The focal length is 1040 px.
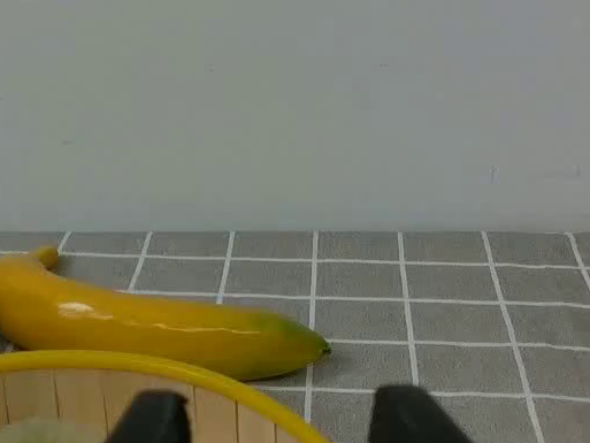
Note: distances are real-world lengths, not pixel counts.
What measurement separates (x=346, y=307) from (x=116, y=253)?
0.442ft

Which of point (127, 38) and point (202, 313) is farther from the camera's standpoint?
point (127, 38)

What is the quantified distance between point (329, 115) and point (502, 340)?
152 millimetres

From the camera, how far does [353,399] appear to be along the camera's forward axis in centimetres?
43.8

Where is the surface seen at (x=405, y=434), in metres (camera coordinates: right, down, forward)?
(0.011, 0.021, 0.102)

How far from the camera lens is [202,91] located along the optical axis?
0.550 m

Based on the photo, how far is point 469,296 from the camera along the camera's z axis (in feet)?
1.667

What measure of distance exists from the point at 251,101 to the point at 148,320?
0.154 meters

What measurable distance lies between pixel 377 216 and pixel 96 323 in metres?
0.186

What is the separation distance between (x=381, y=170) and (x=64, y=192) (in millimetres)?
176

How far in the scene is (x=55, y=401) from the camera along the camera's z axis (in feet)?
1.283

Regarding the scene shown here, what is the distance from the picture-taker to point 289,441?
339 millimetres

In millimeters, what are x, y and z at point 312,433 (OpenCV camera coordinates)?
(5, 68, 340)

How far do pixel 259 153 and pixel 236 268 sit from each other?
0.066 metres

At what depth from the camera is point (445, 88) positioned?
1.759 ft

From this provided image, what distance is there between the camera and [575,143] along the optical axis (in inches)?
21.58

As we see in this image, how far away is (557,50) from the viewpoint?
20.63 inches

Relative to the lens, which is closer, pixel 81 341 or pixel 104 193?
pixel 81 341

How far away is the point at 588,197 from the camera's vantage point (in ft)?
1.846

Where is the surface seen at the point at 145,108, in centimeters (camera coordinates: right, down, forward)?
(-8.0, -6.1, 55.6)

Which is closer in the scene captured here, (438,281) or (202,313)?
(202,313)
